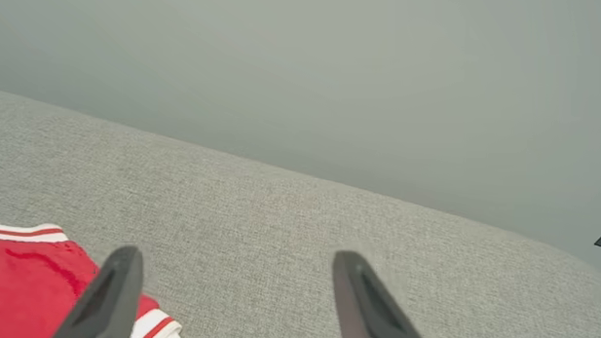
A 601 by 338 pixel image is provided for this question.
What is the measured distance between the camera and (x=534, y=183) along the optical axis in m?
0.543

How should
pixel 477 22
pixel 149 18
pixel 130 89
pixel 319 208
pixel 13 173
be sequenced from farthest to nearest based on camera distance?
1. pixel 130 89
2. pixel 149 18
3. pixel 477 22
4. pixel 319 208
5. pixel 13 173

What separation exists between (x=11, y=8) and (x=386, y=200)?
49.6cm

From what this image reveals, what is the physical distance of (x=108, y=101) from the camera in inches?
23.41

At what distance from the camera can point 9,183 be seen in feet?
0.929

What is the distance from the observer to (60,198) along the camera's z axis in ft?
0.937

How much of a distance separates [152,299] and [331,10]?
34.5 cm

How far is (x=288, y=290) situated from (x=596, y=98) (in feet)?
1.195

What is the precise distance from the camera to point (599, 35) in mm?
454

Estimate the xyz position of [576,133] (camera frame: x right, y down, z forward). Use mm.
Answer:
(260, -31, 506)

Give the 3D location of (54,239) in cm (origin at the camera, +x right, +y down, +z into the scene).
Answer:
(-13.8, 3.9, 24.7)

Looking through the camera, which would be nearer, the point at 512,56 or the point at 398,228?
the point at 398,228

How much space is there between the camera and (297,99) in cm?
54.2

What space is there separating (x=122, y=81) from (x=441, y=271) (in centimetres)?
43.2

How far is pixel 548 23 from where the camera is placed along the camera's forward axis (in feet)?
1.495

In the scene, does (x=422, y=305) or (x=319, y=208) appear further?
(x=319, y=208)

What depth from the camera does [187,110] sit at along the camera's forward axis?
1.897 feet

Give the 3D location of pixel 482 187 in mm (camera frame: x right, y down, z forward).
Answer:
(195, 23, 558)

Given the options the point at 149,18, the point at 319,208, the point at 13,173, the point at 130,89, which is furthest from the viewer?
the point at 130,89

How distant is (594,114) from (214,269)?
400 mm

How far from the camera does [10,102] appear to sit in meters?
0.380

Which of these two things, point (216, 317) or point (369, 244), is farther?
point (369, 244)

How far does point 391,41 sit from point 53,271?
379 millimetres
